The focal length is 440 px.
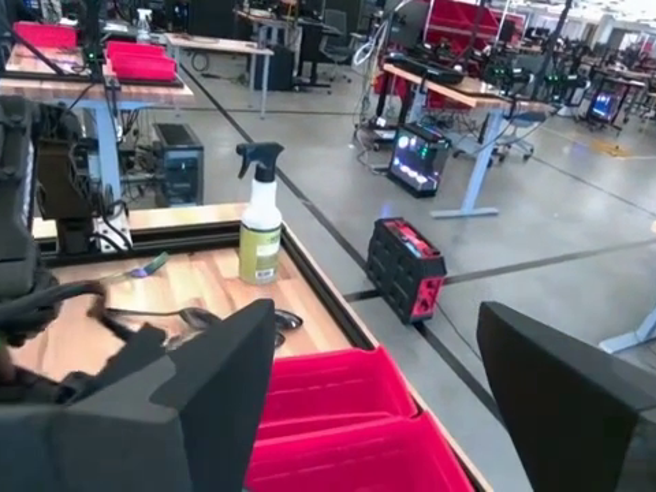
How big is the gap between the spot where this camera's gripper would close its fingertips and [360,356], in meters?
0.443

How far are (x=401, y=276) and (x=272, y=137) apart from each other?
2.591m

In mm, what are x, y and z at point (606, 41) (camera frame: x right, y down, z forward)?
(3497, -2566, 5439)

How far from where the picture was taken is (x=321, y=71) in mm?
6129

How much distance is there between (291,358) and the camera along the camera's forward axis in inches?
20.04

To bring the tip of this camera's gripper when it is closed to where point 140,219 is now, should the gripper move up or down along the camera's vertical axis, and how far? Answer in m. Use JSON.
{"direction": "up", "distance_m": 0.072}

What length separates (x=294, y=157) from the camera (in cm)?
404.4

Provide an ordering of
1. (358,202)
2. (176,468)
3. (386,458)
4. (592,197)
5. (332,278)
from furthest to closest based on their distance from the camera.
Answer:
(592,197), (358,202), (332,278), (386,458), (176,468)

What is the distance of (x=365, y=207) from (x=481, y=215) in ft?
3.240

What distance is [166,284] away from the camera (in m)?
0.749

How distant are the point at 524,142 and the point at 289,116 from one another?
290.1cm

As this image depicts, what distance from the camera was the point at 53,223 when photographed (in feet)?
2.635

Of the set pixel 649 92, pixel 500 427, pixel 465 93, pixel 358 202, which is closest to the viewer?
pixel 500 427

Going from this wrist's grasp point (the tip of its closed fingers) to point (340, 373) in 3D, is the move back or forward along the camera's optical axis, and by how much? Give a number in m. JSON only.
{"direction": "forward", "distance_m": 0.429}

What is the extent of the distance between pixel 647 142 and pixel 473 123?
11.617 ft

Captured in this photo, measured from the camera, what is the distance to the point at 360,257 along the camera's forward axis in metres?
2.770

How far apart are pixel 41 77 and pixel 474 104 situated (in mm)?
2409

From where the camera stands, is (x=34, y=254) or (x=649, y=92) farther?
(x=649, y=92)

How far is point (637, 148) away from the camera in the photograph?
569.6 cm

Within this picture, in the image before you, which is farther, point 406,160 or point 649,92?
point 649,92

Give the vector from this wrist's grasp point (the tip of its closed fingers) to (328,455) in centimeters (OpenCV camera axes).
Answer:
(-1.2, 19.4, 34.0)

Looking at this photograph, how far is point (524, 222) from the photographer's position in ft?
11.833

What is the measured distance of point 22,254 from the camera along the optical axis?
0.310 meters

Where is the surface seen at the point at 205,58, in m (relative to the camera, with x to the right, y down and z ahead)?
(-1.588, -2.448, 5.784)

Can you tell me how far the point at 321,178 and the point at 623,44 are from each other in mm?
4681

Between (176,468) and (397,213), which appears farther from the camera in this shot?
(397,213)

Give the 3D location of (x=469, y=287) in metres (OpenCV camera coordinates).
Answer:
(0.859, 0.252, 2.676)
